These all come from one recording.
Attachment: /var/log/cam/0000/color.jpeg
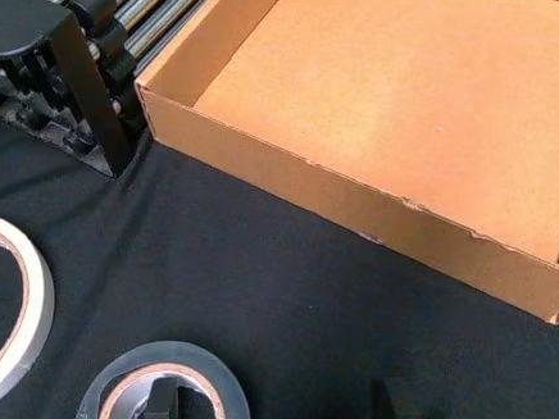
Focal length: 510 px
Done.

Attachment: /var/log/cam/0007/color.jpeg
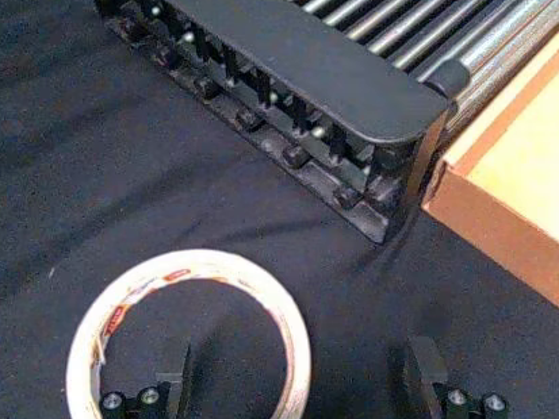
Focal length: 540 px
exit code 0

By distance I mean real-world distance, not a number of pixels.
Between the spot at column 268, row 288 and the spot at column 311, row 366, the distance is 1.4 inches.
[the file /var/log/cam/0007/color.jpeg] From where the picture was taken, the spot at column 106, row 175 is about 10.4 inches away.
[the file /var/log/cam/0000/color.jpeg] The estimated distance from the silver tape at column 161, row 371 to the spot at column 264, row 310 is 1.9 inches.
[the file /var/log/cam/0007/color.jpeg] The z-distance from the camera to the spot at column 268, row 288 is 8.7 inches.
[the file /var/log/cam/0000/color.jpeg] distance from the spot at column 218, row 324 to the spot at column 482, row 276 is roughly 4.2 inches
